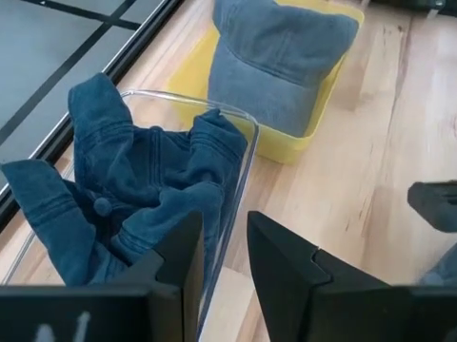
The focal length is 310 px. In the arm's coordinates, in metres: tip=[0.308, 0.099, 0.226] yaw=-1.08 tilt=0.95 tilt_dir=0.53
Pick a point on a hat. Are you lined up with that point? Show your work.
Hat: at (284, 43)
Where the gripper would land if lowered straight down: (223, 328)
Error right in the picture ≈ 0.084 m
Error up in the picture ≈ 0.287 m
Picture right, in the arm's axes = (cos(yaw), sin(yaw)) = (cos(-1.08), sin(-1.08)) = (0.471, -0.882)
Picture up, in the arm's axes = (-sin(yaw), cos(yaw)) = (0.882, 0.471)
Move = error right × picture right + error up × picture up = 0.084 × (0.471, -0.882) + 0.287 × (0.882, 0.471) = (0.293, 0.061) m
New position = tip + move = (0.308, 0.099) + (0.293, 0.061) = (0.601, 0.160) m
Length of the move = √(0.293² + 0.061²) = 0.299 m
Lined up (within 0.02 m)? 0.299 ≥ 0.02, so no
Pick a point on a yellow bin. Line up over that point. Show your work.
Yellow bin: at (282, 147)
Where the gripper would land if lowered straight down: (223, 328)
Error right in the picture ≈ 0.078 m
Error up in the picture ≈ 0.187 m
Picture right, in the arm's axes = (cos(yaw), sin(yaw)) = (cos(-1.08), sin(-1.08)) = (0.471, -0.882)
Picture up, in the arm's axes = (-sin(yaw), cos(yaw)) = (0.882, 0.471)
Move = error right × picture right + error up × picture up = 0.078 × (0.471, -0.882) + 0.187 × (0.882, 0.471) = (0.202, 0.019) m
New position = tip + move = (0.308, 0.099) + (0.202, 0.019) = (0.510, 0.118) m
Length of the move = √(0.202² + 0.019²) = 0.203 m
Lined up before the move (within 0.02 m)? 0.203 ≥ 0.02, so no
